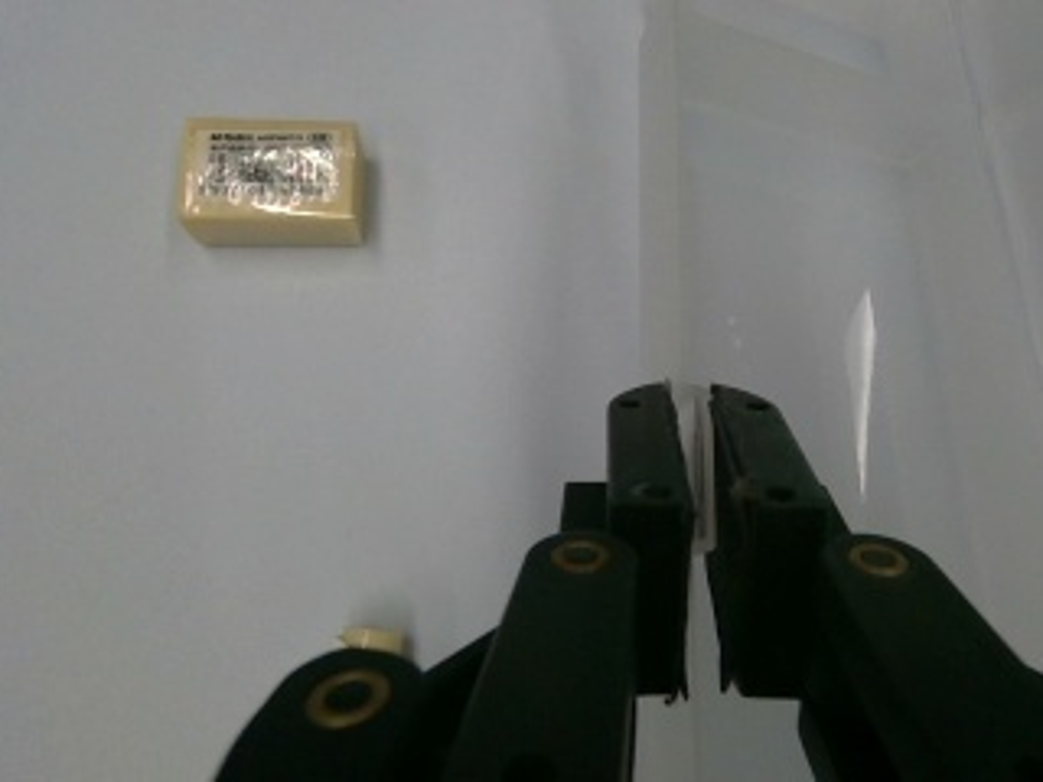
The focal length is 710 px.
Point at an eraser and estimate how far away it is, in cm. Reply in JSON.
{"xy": [275, 180], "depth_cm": 13.8}
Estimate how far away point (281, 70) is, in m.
0.160
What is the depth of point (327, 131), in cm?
14.2
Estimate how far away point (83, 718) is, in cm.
11.9
